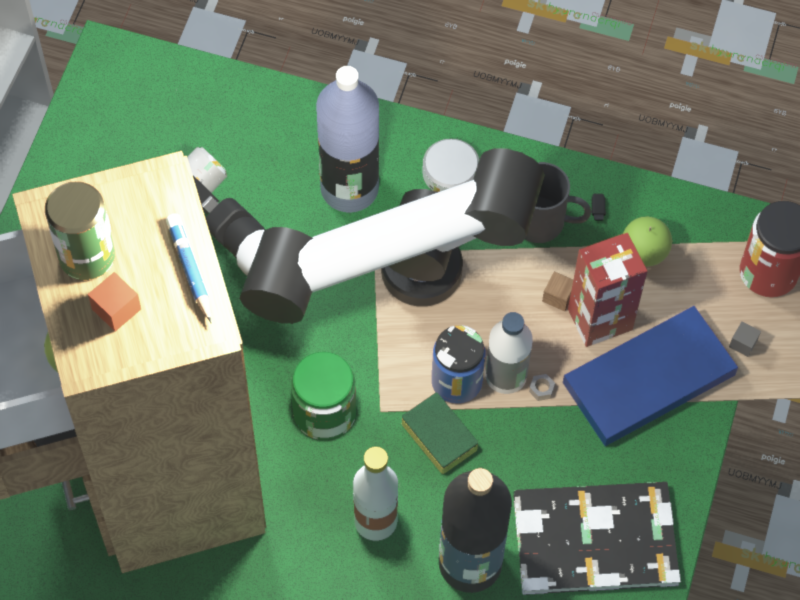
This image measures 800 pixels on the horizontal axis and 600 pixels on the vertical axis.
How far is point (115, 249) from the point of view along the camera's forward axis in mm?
2447

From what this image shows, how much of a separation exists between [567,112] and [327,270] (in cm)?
138.3

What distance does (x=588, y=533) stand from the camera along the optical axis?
2920mm

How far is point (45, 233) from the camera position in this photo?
245.5cm

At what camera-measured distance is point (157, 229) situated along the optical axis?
2.459 metres

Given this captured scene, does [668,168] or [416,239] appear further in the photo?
[668,168]

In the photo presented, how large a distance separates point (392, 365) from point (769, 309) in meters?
0.559

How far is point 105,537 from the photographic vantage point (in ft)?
9.298

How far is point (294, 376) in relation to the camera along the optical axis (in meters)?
2.908

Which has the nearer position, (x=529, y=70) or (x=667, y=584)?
(x=667, y=584)

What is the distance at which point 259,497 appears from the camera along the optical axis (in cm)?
280.9

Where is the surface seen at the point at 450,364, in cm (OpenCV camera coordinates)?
(7.0, 8.9, 291.6)

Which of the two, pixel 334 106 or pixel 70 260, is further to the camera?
pixel 334 106

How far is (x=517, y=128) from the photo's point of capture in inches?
160.86

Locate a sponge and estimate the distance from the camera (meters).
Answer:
(439, 433), 2.967 meters

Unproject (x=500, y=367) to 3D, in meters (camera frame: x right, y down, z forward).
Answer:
(0.140, 0.094, 2.952)

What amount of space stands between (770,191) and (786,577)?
77.1 cm

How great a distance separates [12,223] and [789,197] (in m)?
1.587
